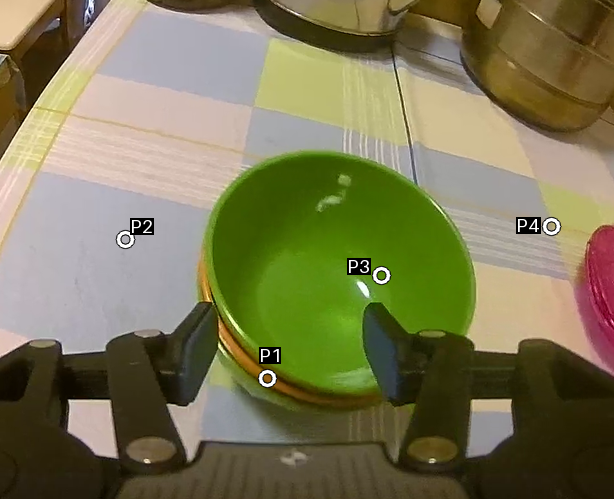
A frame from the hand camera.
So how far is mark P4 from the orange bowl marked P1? approximately 40.3 cm
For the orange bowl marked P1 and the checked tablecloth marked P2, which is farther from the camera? the checked tablecloth
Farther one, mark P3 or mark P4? mark P4
